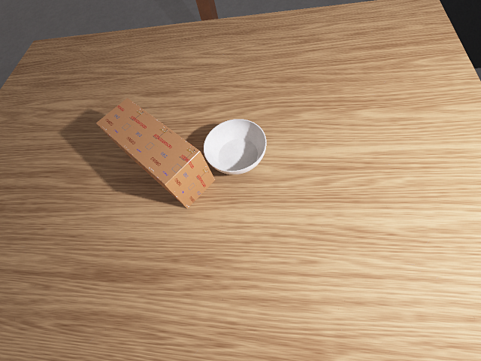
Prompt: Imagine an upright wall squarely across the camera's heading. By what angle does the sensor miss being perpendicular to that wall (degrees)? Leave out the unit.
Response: 29

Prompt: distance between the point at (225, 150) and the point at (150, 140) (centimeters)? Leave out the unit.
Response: 16.0

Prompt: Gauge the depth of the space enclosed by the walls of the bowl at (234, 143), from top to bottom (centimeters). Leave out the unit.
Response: 4.1

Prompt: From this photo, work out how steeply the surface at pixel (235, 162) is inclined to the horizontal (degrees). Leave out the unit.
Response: 0

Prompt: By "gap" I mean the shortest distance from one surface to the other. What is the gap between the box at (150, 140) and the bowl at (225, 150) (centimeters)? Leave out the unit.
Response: 0.8

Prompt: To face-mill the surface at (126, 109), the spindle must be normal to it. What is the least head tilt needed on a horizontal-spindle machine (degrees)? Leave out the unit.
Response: 90

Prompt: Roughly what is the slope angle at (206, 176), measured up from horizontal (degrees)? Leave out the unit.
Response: 90

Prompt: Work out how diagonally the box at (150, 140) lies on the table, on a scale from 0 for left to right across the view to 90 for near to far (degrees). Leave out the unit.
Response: 42

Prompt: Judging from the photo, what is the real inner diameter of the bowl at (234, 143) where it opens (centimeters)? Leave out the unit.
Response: 12.4

